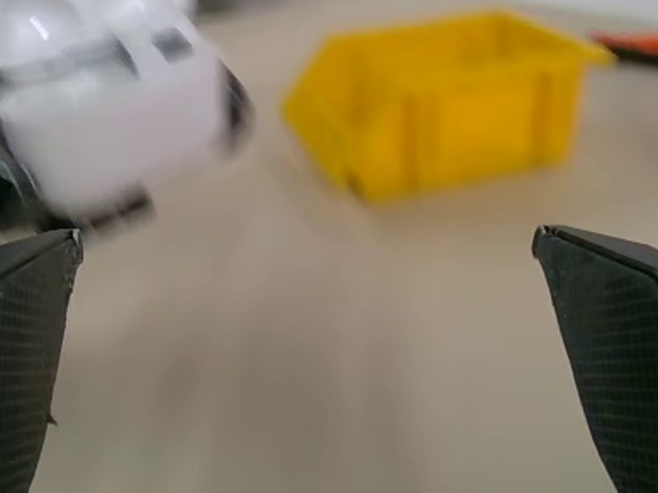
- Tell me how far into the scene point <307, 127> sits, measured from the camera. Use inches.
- Its depth is about 18.5in.
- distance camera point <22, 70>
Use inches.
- About 5.6in from the camera.
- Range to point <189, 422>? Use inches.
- That's 11.1in.
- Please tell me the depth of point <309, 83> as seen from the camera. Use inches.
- I'd say 19.2in.
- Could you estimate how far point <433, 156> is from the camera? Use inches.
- 16.9in or so.
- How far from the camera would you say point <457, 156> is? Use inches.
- It's about 17.2in away.
